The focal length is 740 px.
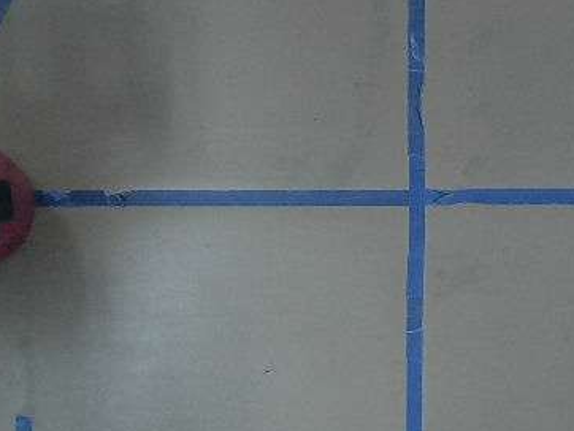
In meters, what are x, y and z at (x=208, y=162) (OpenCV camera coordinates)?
(-0.047, -0.032, 0.457)

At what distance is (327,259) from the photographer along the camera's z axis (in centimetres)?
45.7

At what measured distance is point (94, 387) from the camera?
1.555 ft

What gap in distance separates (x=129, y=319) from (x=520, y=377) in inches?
9.82

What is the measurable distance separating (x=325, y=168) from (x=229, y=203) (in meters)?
0.063

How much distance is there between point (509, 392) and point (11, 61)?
14.40 inches

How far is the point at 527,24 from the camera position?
0.437m

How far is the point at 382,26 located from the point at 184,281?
19.7 centimetres

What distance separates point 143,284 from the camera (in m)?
0.466

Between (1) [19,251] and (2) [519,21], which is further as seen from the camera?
(1) [19,251]

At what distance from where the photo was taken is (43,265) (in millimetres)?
470

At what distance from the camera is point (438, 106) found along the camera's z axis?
0.445 meters

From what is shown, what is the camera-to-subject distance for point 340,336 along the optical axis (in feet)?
1.510

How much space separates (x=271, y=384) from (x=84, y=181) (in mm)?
169

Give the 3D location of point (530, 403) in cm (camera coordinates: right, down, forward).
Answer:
(15.5, 12.0, 45.5)

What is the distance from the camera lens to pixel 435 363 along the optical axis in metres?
0.457

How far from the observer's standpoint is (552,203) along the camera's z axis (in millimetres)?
444

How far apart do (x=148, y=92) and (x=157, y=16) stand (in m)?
0.045

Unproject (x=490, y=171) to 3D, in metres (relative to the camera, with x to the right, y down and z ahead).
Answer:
(0.125, -0.027, 0.445)
